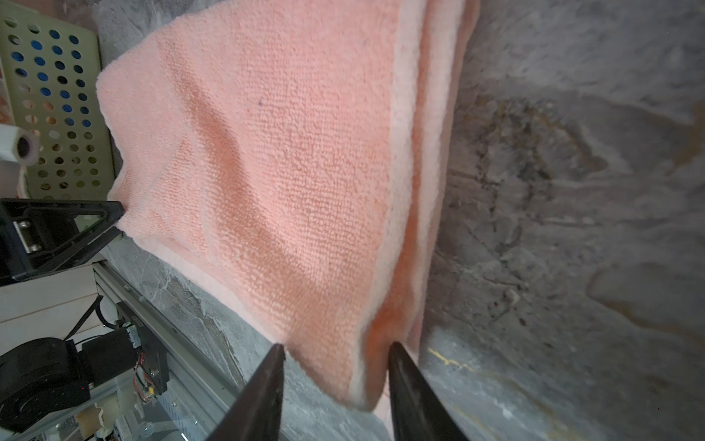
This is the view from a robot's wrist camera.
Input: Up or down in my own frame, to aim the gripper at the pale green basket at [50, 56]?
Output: up
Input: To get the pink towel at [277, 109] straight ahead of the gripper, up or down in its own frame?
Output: up
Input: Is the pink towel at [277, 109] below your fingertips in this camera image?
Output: no
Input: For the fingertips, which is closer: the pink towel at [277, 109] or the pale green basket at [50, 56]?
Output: pink towel
